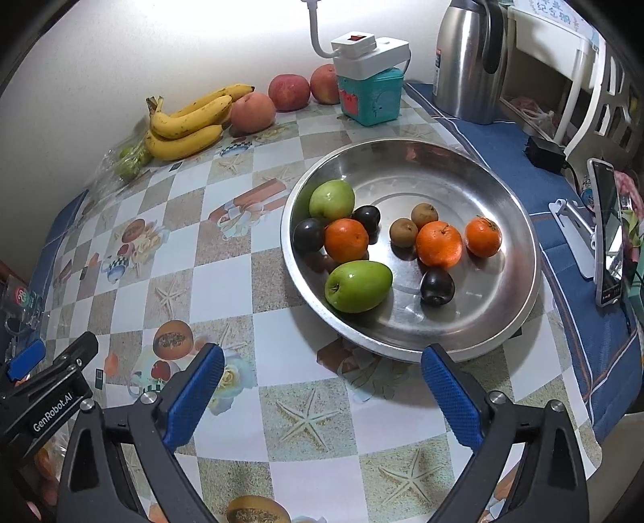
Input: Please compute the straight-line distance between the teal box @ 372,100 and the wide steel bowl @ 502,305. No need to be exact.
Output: 295 millimetres.
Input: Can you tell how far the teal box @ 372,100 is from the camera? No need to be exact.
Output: 268 millimetres.
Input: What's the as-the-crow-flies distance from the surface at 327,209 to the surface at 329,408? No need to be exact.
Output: 158 millimetres.
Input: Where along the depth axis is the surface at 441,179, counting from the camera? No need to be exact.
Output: 239 millimetres.
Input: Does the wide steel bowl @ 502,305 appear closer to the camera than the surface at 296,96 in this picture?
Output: Yes.
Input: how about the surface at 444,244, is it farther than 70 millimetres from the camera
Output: Yes.
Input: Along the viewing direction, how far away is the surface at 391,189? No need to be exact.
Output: 244 millimetres.
